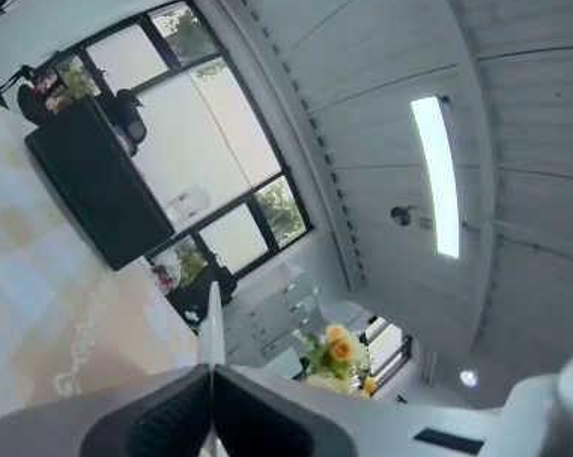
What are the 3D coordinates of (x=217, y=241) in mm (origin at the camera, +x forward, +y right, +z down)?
(2676, -830, 149)

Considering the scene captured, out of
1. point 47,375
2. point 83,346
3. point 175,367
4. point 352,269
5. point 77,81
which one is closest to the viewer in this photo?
point 47,375

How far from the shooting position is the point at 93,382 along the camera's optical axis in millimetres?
84

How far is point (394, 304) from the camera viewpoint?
3172mm

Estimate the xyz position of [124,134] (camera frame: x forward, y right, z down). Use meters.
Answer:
(1.426, -1.207, -0.791)

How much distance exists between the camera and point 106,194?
207 millimetres

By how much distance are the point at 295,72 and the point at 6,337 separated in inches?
118.47

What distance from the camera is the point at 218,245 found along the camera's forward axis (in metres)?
2.691

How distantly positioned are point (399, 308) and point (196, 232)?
2.904 m

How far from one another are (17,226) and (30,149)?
0.150 metres

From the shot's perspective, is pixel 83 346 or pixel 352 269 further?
pixel 352 269

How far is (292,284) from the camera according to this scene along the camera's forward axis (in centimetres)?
249.6

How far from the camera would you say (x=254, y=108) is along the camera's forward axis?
8.975ft

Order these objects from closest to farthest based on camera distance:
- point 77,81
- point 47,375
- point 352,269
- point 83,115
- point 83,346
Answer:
1. point 47,375
2. point 83,346
3. point 83,115
4. point 77,81
5. point 352,269

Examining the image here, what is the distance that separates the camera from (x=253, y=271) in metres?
2.913

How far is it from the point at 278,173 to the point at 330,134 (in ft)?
2.584

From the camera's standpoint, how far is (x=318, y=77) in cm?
228.0

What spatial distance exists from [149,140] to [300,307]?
2548 mm

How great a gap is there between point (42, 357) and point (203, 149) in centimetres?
273.3

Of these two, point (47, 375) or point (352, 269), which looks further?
point (352, 269)

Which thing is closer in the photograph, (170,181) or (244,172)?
(170,181)

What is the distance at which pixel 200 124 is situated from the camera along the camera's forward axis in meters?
2.418

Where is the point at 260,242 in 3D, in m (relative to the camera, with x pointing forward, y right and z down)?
(2.979, -0.326, 0.185)
